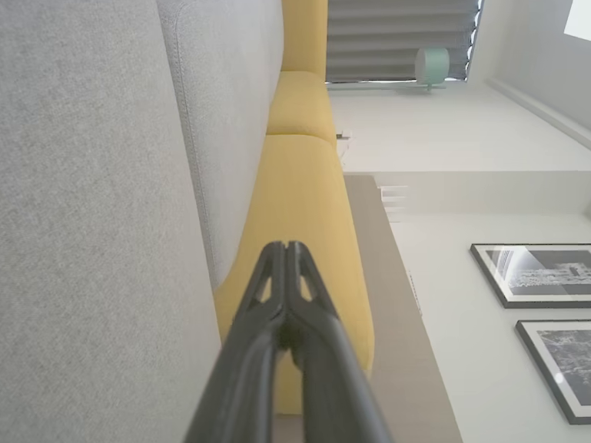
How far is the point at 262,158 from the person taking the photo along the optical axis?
1472 mm

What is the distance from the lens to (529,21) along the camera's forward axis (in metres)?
3.10

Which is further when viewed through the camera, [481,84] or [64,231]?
[481,84]

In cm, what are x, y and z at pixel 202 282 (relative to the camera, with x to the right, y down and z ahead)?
(-11.7, 7.8, 47.0)

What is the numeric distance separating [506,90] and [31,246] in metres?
3.87

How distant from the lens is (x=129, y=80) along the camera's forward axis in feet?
0.86

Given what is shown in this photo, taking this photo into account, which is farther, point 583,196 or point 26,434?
point 583,196

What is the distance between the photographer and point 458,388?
1.31m

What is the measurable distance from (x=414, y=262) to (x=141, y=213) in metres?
1.77

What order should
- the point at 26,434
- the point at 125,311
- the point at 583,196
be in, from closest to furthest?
the point at 26,434 → the point at 125,311 → the point at 583,196

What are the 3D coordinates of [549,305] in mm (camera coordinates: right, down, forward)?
(1073, 355, 1598)

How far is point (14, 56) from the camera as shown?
155 millimetres

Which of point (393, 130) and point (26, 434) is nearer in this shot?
point (26, 434)

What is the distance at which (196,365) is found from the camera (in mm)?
408

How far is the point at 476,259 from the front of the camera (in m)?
1.89

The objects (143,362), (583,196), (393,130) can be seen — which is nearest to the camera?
(143,362)

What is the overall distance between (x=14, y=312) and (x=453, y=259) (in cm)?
197.6

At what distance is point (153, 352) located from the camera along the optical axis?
0.29 meters

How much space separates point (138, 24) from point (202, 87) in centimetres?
29.2

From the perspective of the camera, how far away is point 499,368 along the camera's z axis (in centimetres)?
137.2

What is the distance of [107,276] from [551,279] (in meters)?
1.99

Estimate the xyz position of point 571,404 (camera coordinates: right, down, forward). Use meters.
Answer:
(0.893, 0.596, 1.211)

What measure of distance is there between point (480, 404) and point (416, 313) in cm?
38.4
